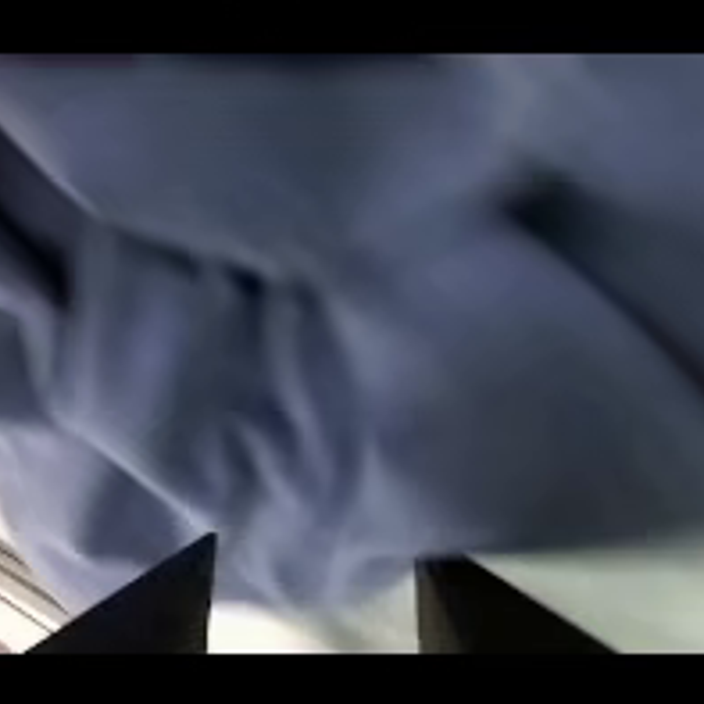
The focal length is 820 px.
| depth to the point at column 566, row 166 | 117 mm |
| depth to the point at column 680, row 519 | 139 mm |
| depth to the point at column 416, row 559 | 185 mm |
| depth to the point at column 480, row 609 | 148 mm |
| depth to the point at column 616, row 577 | 155 mm |
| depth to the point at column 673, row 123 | 107 mm |
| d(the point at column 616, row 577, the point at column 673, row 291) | 63 mm |
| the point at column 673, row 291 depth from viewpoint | 119 mm |
